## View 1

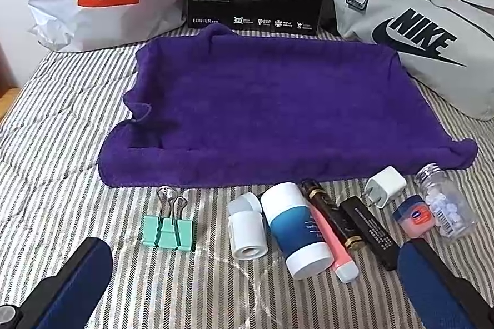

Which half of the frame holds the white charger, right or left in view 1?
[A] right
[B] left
A
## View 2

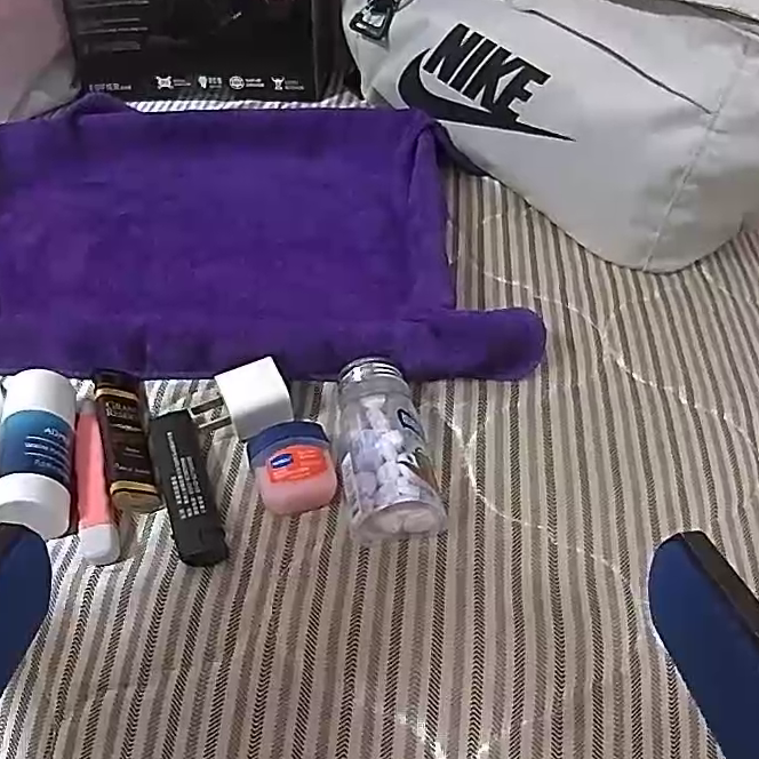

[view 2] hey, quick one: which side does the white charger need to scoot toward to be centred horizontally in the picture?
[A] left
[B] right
B
